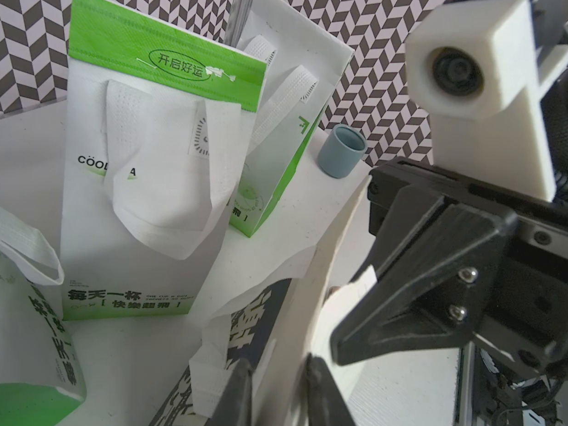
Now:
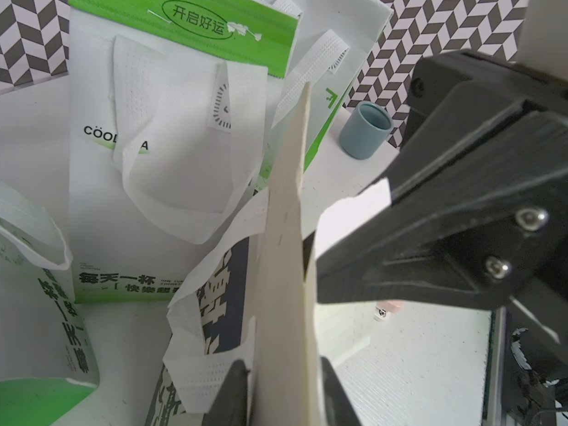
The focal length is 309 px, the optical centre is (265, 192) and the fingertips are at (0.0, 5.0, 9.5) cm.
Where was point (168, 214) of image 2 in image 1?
[154, 233]
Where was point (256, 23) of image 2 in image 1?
[231, 66]
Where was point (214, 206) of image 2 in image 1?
[195, 224]
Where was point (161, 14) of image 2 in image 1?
[148, 61]
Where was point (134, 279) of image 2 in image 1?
[120, 295]
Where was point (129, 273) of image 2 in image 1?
[116, 289]
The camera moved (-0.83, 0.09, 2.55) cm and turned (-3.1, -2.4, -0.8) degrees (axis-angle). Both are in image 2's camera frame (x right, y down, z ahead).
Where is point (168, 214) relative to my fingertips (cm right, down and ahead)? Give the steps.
In image 1: (154, 233)
Lens distortion: small
Without the rotation = (154, 233) rotated by (3.1, 2.4, 0.8) degrees = (169, 214)
Shift in x = 169 − 168 = 1 px, too small to triangulate
Estimated depth ≈ 20.2 cm
Right of the camera = (x − centre x) × depth / focal length = (168 − 265) × 20.2 / 309 = -6.3 cm
Down from the camera = (y − centre y) × depth / focal length = (214 − 192) × 20.2 / 309 = 1.4 cm
From the fingertips = (right, down, depth) − fingertips = (-6.3, 1.4, 20.2) − (0.0, 5.0, 9.5) = (-6.3, -3.6, 10.7) cm
Between the fingers? no
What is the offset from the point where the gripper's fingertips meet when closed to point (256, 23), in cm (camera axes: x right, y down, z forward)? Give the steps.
In image 1: (231, 66)
Lens distortion: small
Without the rotation = (231, 66) rotated by (3.1, 2.4, 0.8) degrees = (245, 46)
Shift in y = 46 − 23 = 23 px
Pixels from centre = 46 − 192 = -146 px
Depth = (focal length × move down − pixels from centre × move ahead) / shift = (309 × 0.09 − (-146) × 2.55) / 23 = (27.81 − (-372.3)) / 23 = 400.11 / 23 = 17.4 cm
Right of the camera ≈ -0.5 cm
Down from the camera ≈ -9.0 cm
From the fingertips = (right, down, depth) − fingertips = (-0.5, -9.0, 17.4) − (0.0, 5.0, 9.5) = (-0.5, -14.0, 7.9) cm
Between the fingers? no
